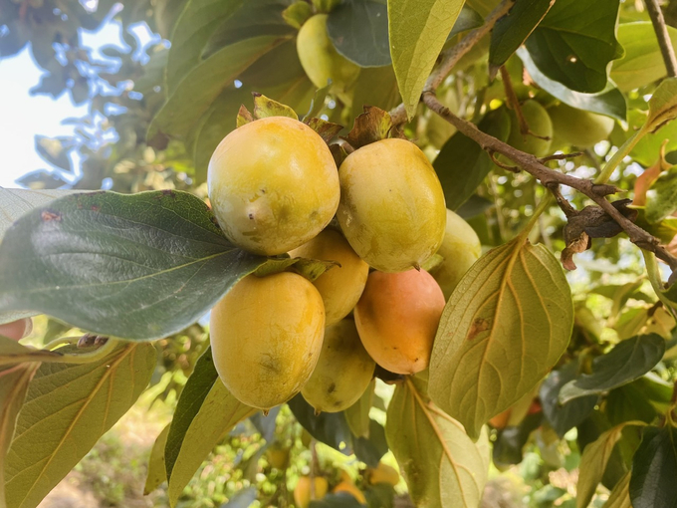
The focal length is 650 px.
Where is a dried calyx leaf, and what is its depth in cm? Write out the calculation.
Position in the image: (591, 229)
Edges: (562, 251), (631, 199)
Size in the image = √((631 − 562)² + (251 − 199)²) = 86 px
True size ≈ 3.6 cm
Distance = focal length × true size / size in the image = 650 × 3.6 / 86 = 27.2 cm
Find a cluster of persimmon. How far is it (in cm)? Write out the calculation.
Position in the image: (361, 248)
Edges: (320, 409), (324, 140)
Size in the image = √((324 − 320)² + (409 − 140)²) = 269 px
True size ≈ 10.5 cm
Distance = focal length × true size / size in the image = 650 × 10.5 / 269 = 25.4 cm
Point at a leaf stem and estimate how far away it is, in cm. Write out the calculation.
Position in the image: (619, 156)
Edges: (597, 182), (643, 128)
Size in the image = √((643 − 597)² + (182 − 128)²) = 71 px
True size ≈ 3.1 cm
Distance = focal length × true size / size in the image = 650 × 3.1 / 71 = 28.4 cm
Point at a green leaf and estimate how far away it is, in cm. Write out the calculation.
Position in the image: (500, 333)
Edges: (456, 418), (544, 247)
Size in the image = √((544 − 456)² + (418 − 247)²) = 192 px
True size ≈ 9.7 cm
Distance = focal length × true size / size in the image = 650 × 9.7 / 192 = 32.8 cm
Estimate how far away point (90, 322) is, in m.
0.203
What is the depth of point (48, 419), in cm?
30.0
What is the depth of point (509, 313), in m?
0.326
